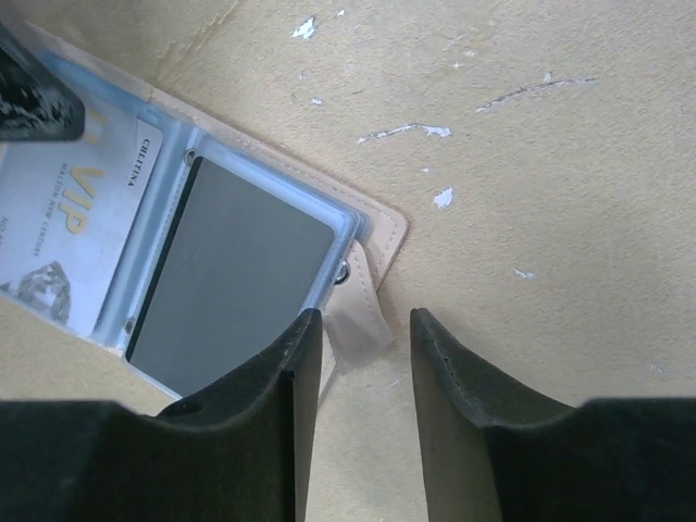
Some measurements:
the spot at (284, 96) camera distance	6.3 in.
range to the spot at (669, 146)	5.4 in.
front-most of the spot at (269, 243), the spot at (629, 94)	The spot at (629, 94).
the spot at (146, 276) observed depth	7.3 in.
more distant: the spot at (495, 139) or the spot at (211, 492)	The spot at (495, 139).
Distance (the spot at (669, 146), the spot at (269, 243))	5.2 in.
